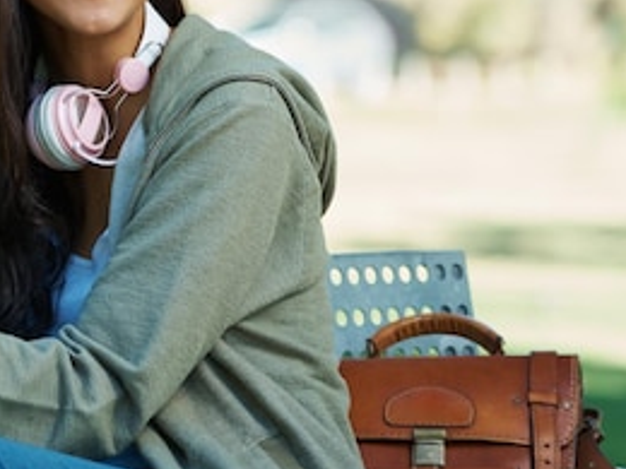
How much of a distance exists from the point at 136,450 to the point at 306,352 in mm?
308

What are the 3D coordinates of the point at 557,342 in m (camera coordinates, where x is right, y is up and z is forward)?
(1.38, -0.61, 27.22)

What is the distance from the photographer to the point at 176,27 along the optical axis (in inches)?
272

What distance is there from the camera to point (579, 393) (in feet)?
22.3

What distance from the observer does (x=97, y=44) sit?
7015 millimetres

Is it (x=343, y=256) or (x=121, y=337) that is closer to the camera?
(x=121, y=337)

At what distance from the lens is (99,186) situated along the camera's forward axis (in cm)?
708

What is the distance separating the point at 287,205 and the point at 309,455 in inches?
15.6

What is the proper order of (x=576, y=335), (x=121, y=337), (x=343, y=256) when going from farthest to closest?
(x=576, y=335) > (x=343, y=256) > (x=121, y=337)

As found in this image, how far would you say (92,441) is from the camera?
613cm

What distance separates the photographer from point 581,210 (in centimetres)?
4914

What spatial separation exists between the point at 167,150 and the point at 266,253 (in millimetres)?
207

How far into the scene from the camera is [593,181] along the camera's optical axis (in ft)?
187

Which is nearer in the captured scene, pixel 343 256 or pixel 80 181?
pixel 80 181

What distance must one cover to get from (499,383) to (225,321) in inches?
28.3

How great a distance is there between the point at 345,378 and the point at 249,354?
2.18 ft

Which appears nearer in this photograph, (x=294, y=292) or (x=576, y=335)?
(x=294, y=292)

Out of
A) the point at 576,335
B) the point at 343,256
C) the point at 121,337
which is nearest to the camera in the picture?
the point at 121,337

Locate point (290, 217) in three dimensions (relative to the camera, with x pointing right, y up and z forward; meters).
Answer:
(-0.03, 0.02, 6.54)

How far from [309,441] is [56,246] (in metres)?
0.83

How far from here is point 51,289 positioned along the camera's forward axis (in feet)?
22.9

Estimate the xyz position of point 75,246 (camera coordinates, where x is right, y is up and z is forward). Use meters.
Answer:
(-0.35, -0.02, 7.14)

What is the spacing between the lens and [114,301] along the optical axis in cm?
617
